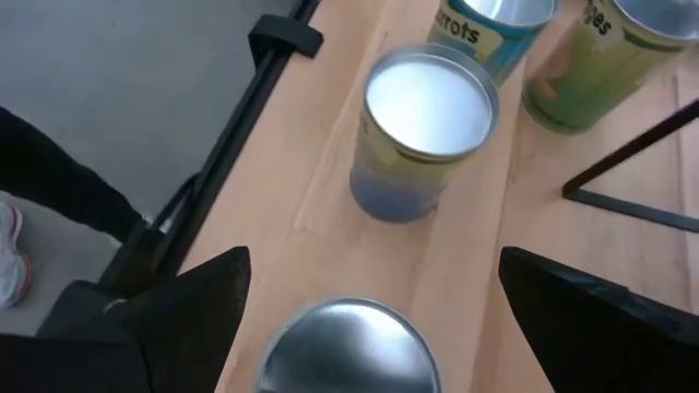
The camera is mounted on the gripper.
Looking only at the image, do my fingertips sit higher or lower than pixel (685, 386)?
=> higher
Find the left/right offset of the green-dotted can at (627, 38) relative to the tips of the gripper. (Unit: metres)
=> 0.160 right
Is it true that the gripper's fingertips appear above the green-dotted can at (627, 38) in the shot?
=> no
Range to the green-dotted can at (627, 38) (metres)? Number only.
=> 0.212
